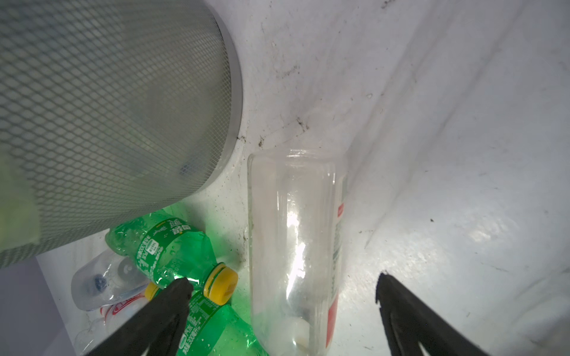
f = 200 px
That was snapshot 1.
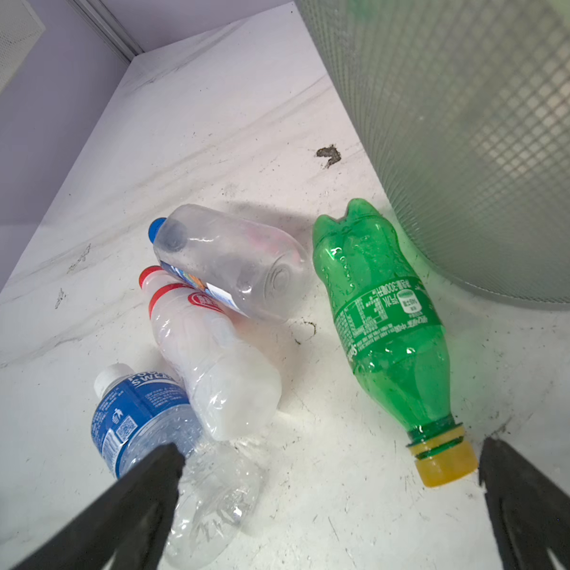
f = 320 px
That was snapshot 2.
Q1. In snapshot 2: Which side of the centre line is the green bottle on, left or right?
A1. right

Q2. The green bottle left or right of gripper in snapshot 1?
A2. left

